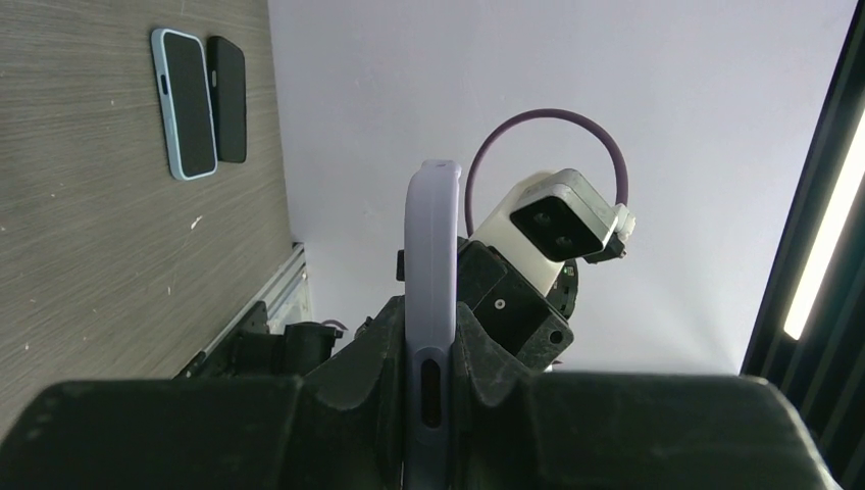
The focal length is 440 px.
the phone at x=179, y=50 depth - 45.8 cm
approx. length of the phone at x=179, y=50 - 15.3 cm
